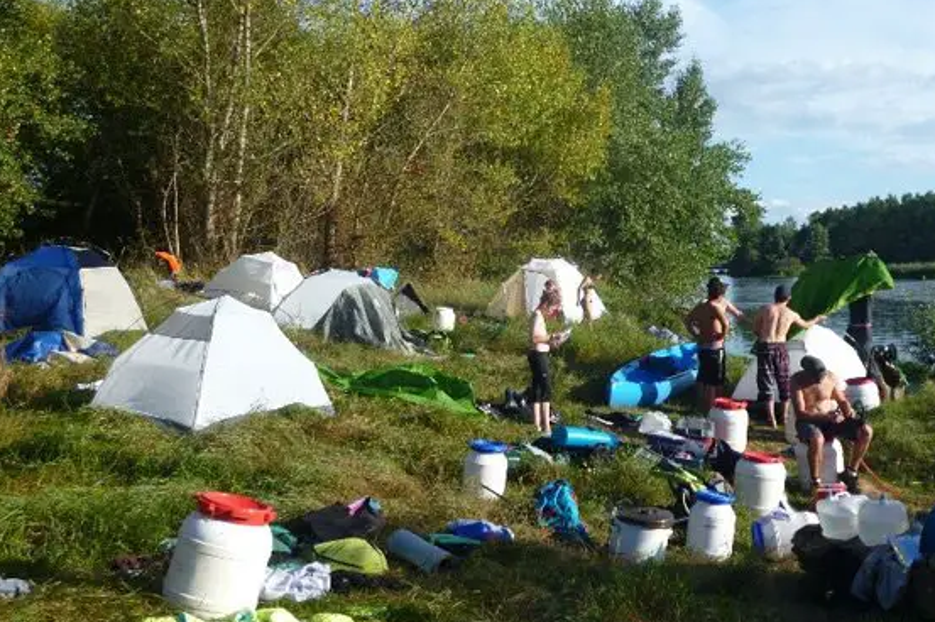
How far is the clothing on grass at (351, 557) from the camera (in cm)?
563.7
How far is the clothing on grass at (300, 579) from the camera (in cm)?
524.8
